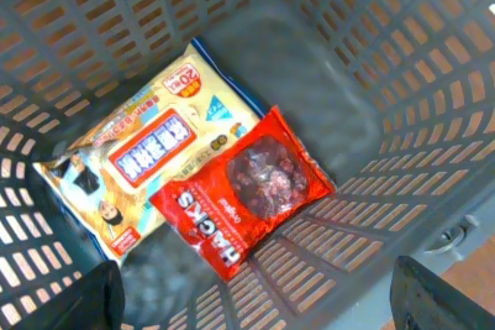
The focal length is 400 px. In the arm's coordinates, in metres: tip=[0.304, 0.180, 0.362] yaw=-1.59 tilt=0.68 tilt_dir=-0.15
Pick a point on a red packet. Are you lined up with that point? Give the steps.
Red packet: pixel (240, 194)
Spot straight below the gripper: (225, 239)
Gap right in the image ≈ 0.013 m
Gap up in the image ≈ 0.045 m
Image right, in the arm's axes = (cos(yaw), sin(yaw)) = (cos(-1.59), sin(-1.59)) = (-0.019, -1.000)
Image up, in the arm's axes = (-sin(yaw), cos(yaw)) = (1.000, -0.019)
Move = gap right × image right + gap up × image up = 0.013 × (-0.019, -1.000) + 0.045 × (1.000, -0.019) = (0.045, -0.014) m
New position = tip + move = (0.304, 0.180) + (0.045, -0.014) = (0.349, 0.166) m
Distance to move = √(0.045² + (-0.014)²) = 0.047 m
Lined up (within 0.02 m)? 0.047 ≥ 0.02, so no
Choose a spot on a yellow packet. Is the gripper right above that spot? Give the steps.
Yellow packet: pixel (154, 151)
Spot straight below the gripper: (225, 239)
Gap right in the image ≈ -0.075 m
Gap up in the image ≈ 0.088 m
Image right, in the arm's axes = (cos(yaw), sin(yaw)) = (cos(-1.59), sin(-1.59)) = (-0.019, -1.000)
Image up, in the arm's axes = (-sin(yaw), cos(yaw)) = (1.000, -0.019)
Move = gap right × image right + gap up × image up = -0.075 × (-0.019, -1.000) + 0.088 × (1.000, -0.019) = (0.089, 0.073) m
New position = tip + move = (0.304, 0.180) + (0.089, 0.073) = (0.393, 0.253) m
Distance to move = √(0.089² + 0.073²) = 0.115 m
Lined up (within 0.02 m)? 0.115 ≥ 0.02, so no
